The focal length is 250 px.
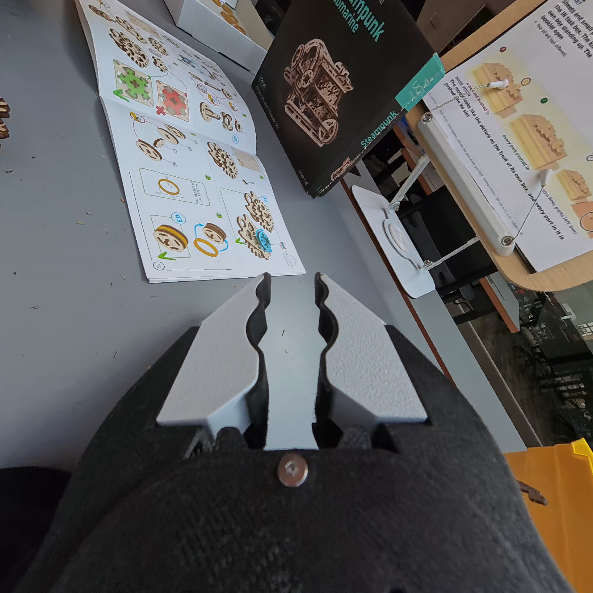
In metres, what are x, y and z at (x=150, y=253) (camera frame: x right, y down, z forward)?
(-0.091, -0.027, 0.155)

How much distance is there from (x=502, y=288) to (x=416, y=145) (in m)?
1.056

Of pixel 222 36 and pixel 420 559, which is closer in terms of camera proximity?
pixel 420 559

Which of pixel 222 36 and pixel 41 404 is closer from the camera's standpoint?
pixel 41 404

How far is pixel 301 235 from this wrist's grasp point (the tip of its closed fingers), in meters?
0.132

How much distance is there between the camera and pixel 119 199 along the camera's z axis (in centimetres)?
15.8

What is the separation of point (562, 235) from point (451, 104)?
0.212 m

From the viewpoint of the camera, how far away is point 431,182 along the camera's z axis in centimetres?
144.2

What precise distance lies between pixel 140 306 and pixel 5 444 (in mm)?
71

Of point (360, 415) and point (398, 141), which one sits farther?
point (398, 141)

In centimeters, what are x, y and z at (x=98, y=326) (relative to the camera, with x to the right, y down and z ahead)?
(-9.8, 1.5, 12.3)

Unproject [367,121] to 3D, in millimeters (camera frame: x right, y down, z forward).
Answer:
(73, -179, 255)

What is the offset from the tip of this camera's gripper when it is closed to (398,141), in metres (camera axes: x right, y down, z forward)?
(0.941, -1.414, 2.144)

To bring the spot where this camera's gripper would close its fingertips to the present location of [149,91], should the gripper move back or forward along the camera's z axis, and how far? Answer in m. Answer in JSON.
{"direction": "forward", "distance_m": 0.049}

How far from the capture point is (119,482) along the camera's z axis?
52 millimetres

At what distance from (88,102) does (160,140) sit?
0.047 metres

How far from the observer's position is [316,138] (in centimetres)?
29.9

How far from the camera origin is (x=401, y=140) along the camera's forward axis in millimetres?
1491

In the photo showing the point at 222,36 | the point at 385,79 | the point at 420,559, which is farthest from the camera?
the point at 222,36

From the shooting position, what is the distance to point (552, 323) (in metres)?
4.185

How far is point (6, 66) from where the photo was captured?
0.148 m

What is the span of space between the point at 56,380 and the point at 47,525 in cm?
5.1

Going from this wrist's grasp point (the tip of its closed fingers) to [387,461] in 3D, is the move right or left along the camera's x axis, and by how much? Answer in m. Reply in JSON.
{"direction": "right", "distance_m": 0.020}

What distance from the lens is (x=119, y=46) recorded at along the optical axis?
0.627 feet

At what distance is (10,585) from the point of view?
0.070 meters

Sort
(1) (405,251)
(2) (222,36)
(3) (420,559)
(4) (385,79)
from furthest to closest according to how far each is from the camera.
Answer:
(1) (405,251) > (2) (222,36) > (4) (385,79) > (3) (420,559)

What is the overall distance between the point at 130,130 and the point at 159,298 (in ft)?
0.426
